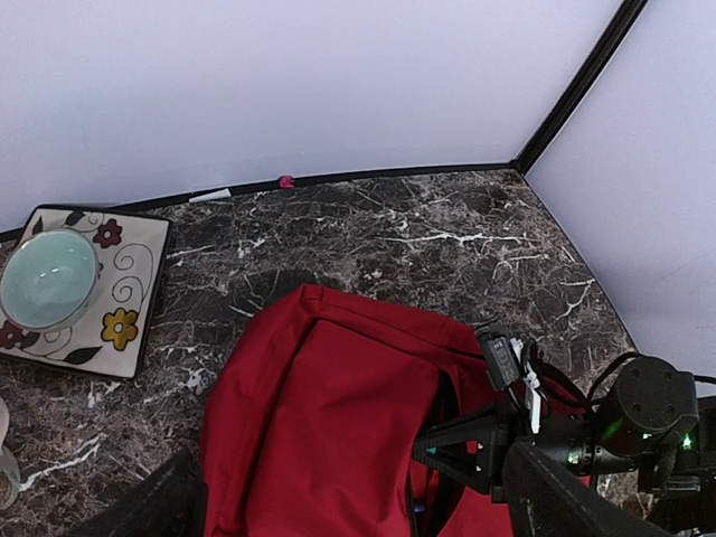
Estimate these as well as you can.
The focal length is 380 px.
Could you estimate how far the surface at 490,471 is from the camera?
A: 26.3 centimeters B: 41.2 centimeters
A
Could you estimate how far the surface at 639,316 is from the camera?
A: 33.8 centimeters B: 116.3 centimeters C: 18.2 centimeters D: 62.7 centimeters
D
Could you estimate how far the surface at 216,345 is from the camera?
A: 18.4 centimeters B: 57.5 centimeters C: 26.9 centimeters D: 39.3 centimeters
D
Could you estimate how far the surface at 453,195 is from the camera?
A: 15.1 centimeters B: 65.0 centimeters C: 31.3 centimeters D: 7.3 centimeters
B
Could you estimate how far the surface at 58,96 is from the camera?
A: 43.4 centimeters B: 30.7 centimeters
B
